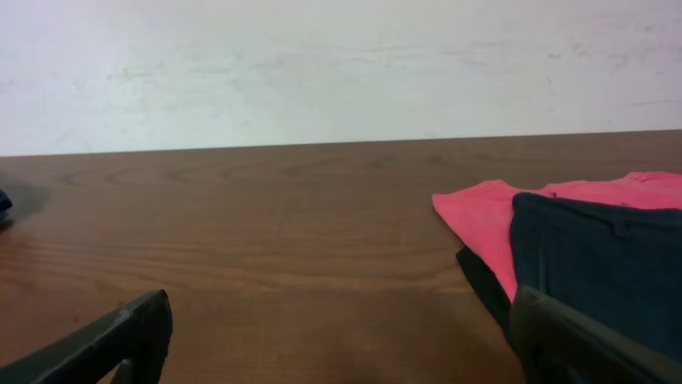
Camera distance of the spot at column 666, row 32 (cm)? 46.7 cm from the camera.
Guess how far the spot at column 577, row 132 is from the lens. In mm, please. Estimated at 552 mm.
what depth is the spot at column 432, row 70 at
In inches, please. I'd estimate 20.8 in.
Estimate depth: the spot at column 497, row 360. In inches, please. Around 9.9 in.
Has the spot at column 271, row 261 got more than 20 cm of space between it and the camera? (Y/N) Y
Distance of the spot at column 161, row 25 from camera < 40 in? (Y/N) Y
